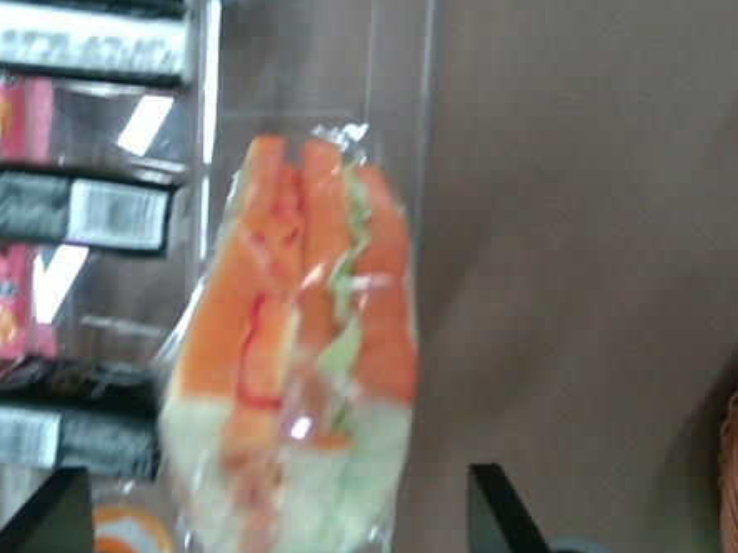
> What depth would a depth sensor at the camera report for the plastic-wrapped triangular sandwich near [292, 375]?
12.3 cm.
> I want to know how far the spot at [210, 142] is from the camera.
34.9 cm.
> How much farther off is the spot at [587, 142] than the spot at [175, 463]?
23.5 cm.
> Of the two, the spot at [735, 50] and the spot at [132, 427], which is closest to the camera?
The spot at [132, 427].
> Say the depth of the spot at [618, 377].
40.6 cm.
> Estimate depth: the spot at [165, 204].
21.5 cm.
